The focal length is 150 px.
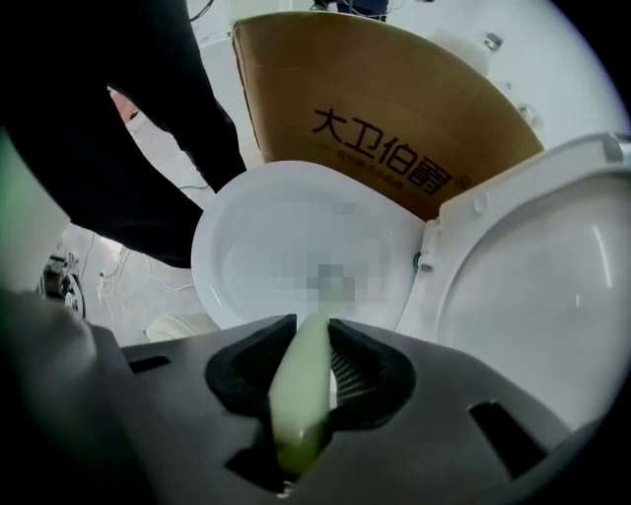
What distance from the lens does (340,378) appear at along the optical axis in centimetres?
9.1

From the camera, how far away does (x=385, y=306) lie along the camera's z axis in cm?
22.8

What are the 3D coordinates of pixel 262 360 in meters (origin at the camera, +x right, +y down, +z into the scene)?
(-0.030, 0.065, 0.072)

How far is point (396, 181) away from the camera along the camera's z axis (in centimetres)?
33.1

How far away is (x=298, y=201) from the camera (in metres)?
0.31

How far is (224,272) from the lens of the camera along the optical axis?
246 millimetres

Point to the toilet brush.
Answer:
(302,396)

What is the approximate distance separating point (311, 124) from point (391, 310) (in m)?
0.44

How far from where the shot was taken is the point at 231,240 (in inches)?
10.72

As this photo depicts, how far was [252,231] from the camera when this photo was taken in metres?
0.30

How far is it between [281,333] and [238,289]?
0.20 metres

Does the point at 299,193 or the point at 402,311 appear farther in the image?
the point at 299,193

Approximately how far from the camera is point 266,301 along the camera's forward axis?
0.27 meters

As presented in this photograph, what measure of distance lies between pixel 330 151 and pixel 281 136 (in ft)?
0.54

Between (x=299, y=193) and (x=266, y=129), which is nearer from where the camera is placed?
(x=299, y=193)

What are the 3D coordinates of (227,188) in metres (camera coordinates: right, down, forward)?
(-0.174, -0.118, 0.259)

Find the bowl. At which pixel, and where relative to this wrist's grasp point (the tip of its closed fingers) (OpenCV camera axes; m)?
[245,256], offset (-0.136, -0.036, 0.184)

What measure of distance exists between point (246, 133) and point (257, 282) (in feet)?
3.89

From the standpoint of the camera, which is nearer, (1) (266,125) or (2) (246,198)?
(2) (246,198)
